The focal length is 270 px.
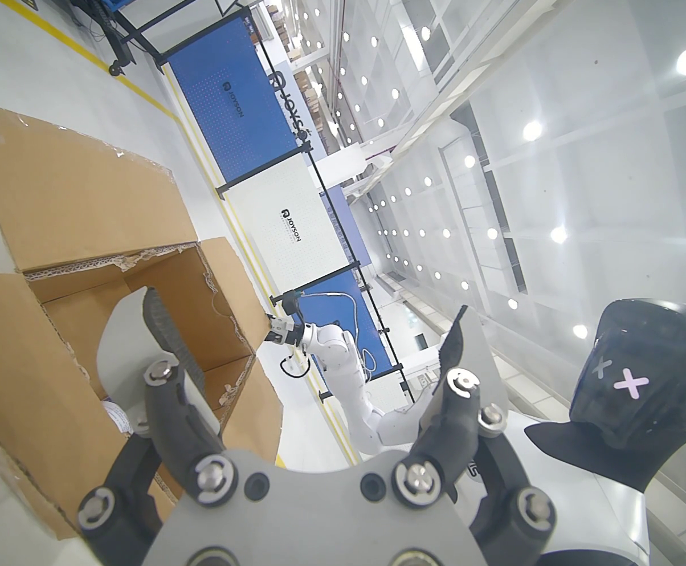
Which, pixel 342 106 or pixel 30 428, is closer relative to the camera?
pixel 30 428

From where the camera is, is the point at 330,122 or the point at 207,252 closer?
the point at 207,252

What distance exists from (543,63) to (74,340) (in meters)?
5.55

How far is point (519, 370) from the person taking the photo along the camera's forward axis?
19.811 ft

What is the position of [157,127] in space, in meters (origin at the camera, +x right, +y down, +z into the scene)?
(-1.591, -1.343, 2.198)

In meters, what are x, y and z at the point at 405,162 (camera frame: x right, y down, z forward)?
(1.551, -3.010, 7.017)

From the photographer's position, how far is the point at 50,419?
0.15 metres

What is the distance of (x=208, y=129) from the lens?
113.85 inches

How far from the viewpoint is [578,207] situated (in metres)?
4.12

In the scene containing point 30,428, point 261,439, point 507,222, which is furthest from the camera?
point 507,222

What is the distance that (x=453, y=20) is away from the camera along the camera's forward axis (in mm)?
4158

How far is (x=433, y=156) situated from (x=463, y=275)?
2890mm

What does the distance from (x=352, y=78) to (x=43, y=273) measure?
8.44 metres

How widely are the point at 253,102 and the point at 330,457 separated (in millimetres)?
4141

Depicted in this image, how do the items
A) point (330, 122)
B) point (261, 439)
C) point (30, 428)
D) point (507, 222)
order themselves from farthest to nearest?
point (330, 122), point (507, 222), point (261, 439), point (30, 428)

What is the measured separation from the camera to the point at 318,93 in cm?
685.2

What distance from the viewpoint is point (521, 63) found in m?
4.01

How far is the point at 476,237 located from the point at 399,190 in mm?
2382

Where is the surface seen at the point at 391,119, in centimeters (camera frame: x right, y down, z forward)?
(114.7, -384.3, 659.9)

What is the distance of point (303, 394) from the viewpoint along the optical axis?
3195mm

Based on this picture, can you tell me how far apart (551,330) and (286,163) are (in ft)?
18.17

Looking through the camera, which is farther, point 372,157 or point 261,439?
point 372,157

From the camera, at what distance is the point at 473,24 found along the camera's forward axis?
3925 millimetres
